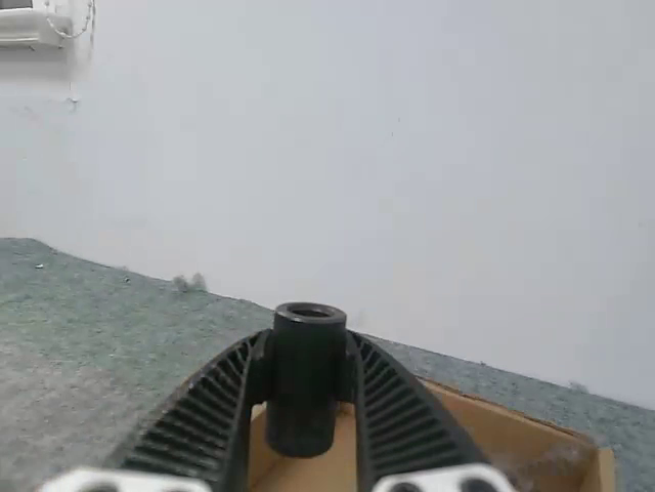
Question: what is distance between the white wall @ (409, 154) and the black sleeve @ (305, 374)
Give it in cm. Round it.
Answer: About 28 cm

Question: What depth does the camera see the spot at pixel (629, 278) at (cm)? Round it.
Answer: About 32 cm

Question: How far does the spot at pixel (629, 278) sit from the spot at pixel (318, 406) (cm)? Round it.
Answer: About 29 cm

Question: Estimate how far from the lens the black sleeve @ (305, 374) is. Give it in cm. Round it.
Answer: About 12 cm

